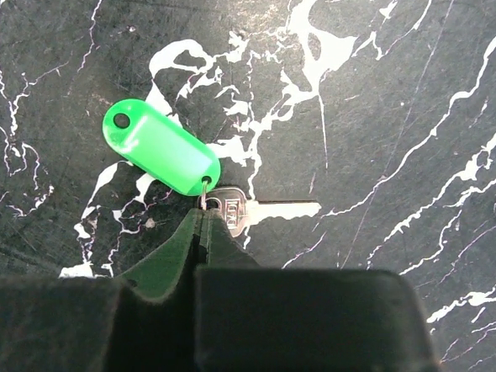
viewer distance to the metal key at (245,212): 6 inches.
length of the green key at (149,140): 2 inches.
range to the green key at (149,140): 5 inches.
